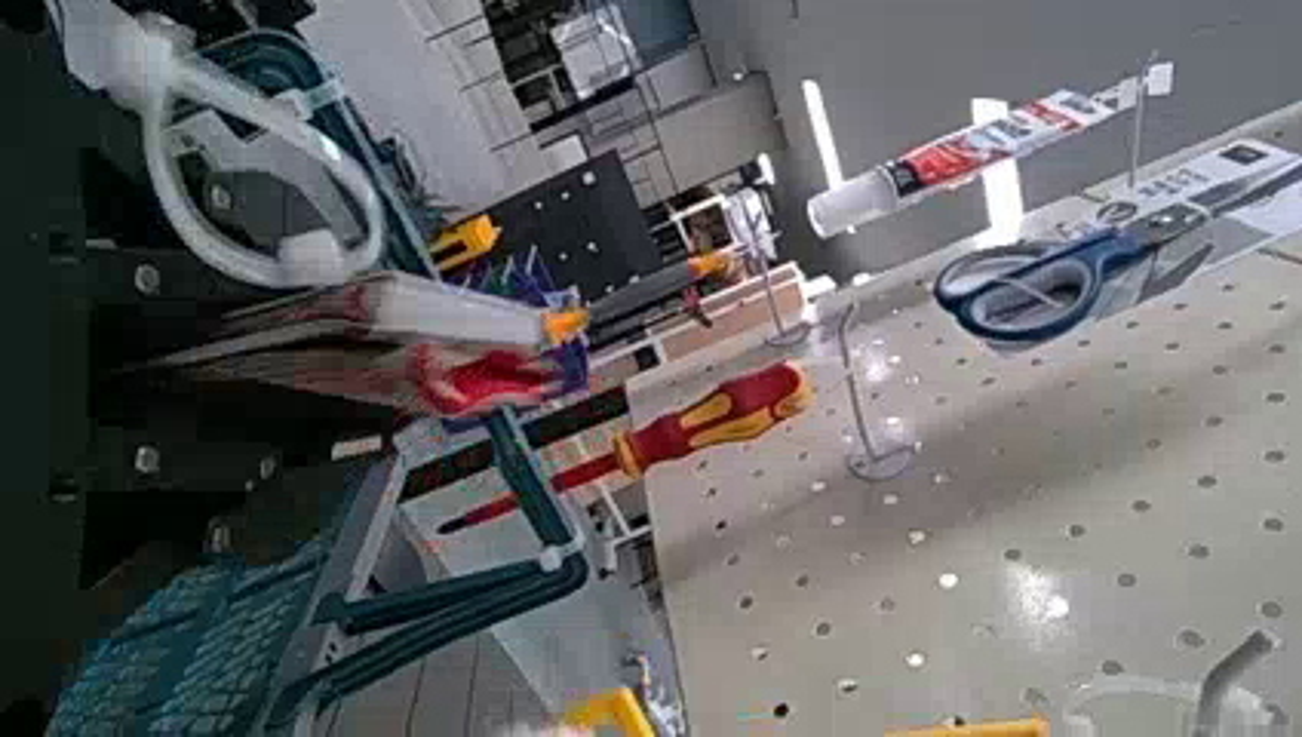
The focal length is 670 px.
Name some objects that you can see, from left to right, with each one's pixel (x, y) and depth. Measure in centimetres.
- yellow plastic part: [474, 237], 272.2 cm
- red yellow screwdriver: [744, 406], 31.9 cm
- metal pegboard hook: [787, 336], 51.5 cm
- metal pegboard hook: [873, 465], 36.1 cm
- white red glue tube: [950, 161], 45.5 cm
- blue handled scissors: [1021, 293], 30.4 cm
- white pegboard: [1116, 495], 28.9 cm

